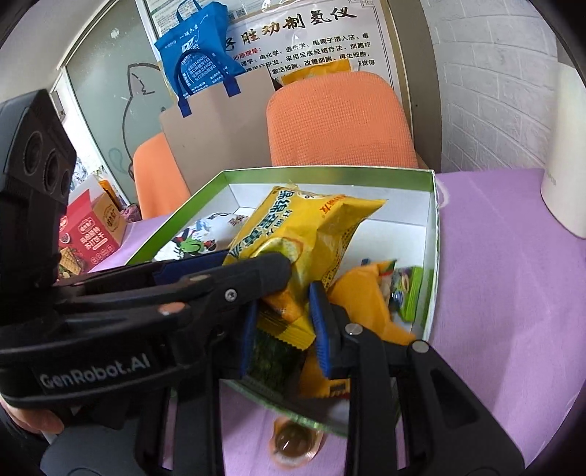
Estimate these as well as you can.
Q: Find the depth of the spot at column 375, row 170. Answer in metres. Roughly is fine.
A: 0.20 metres
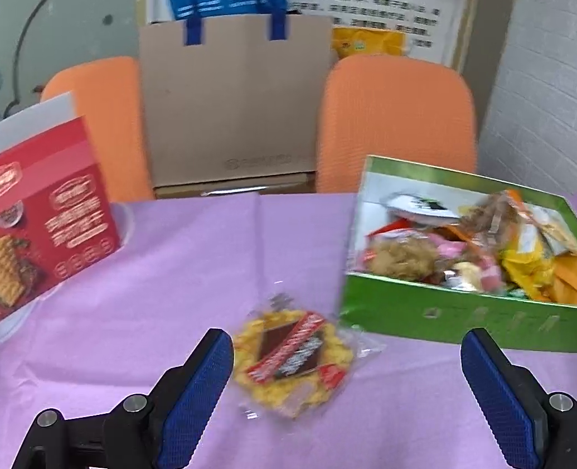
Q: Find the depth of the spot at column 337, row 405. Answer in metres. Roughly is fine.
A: 0.23 metres
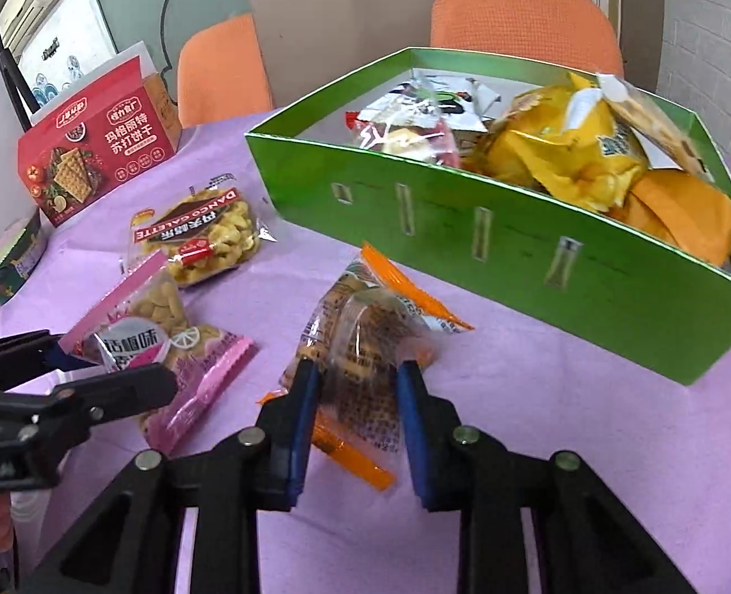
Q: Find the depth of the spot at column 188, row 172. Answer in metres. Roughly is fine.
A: 0.32 metres
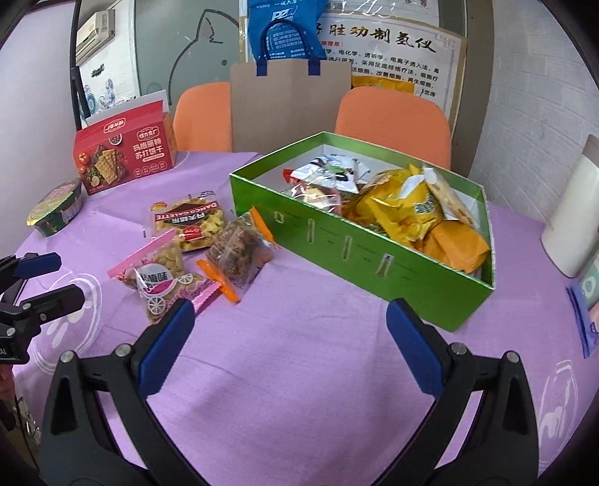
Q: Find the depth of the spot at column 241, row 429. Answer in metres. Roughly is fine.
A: 0.11 metres
